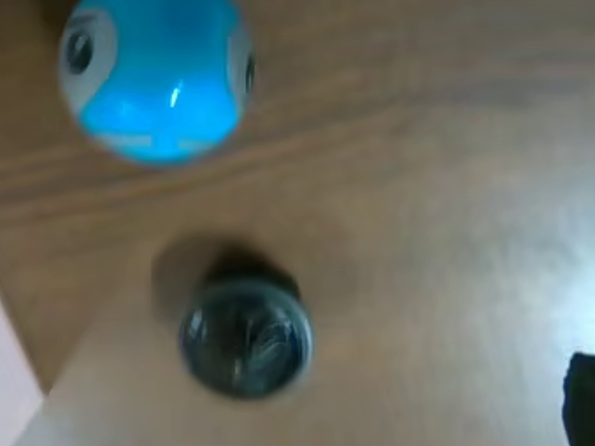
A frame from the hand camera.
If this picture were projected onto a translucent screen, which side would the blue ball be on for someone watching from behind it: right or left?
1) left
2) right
2) right

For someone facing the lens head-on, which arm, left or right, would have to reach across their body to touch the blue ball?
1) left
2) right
1) left

